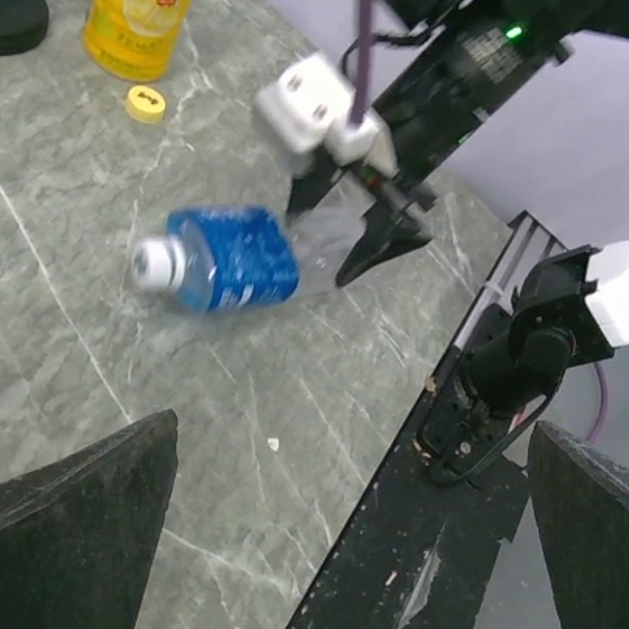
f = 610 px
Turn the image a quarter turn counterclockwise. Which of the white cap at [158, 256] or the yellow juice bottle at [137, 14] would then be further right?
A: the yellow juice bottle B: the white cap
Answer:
B
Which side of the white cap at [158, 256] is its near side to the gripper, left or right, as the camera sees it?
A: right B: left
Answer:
A
